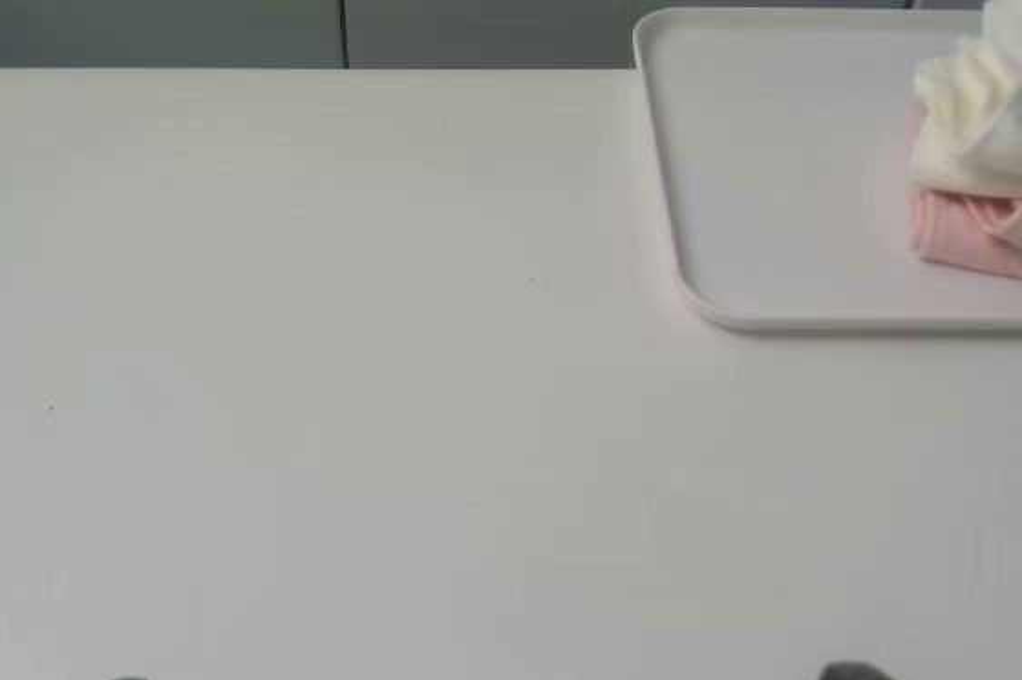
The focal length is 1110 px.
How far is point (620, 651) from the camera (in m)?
0.423
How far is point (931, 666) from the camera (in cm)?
42.3
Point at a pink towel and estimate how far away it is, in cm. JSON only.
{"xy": [958, 229], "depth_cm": 54.6}
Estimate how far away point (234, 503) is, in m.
0.463
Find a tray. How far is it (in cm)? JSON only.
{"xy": [776, 105], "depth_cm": 64.8}
